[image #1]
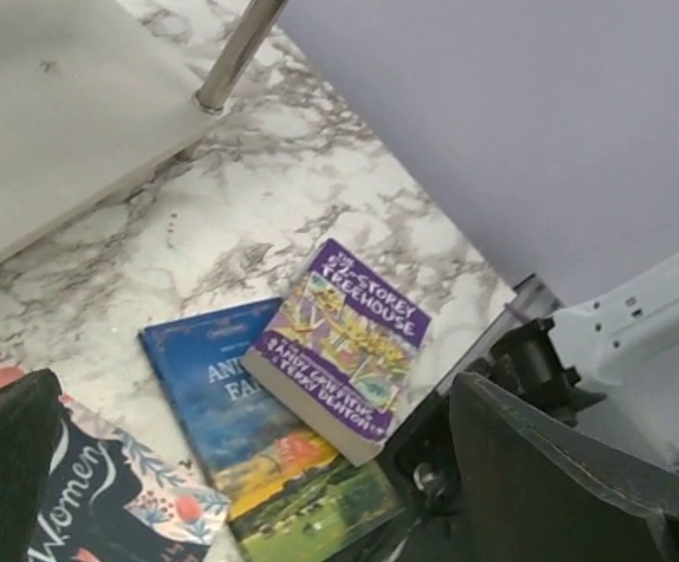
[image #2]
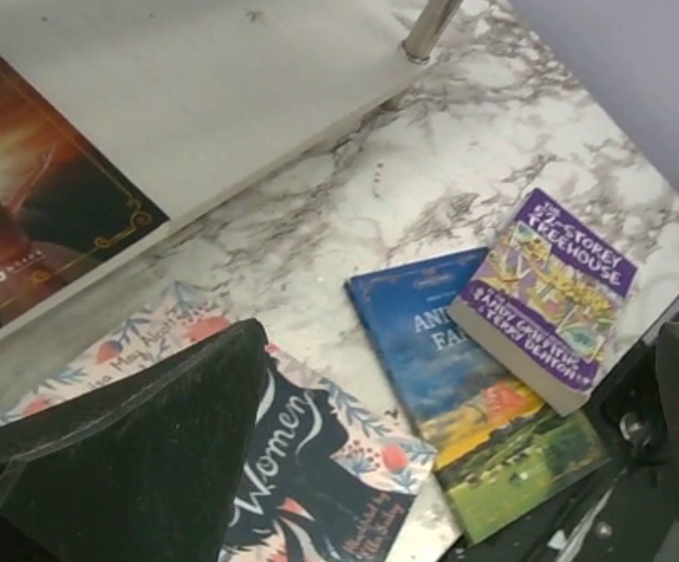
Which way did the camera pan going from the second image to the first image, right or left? right
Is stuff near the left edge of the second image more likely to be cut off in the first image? yes
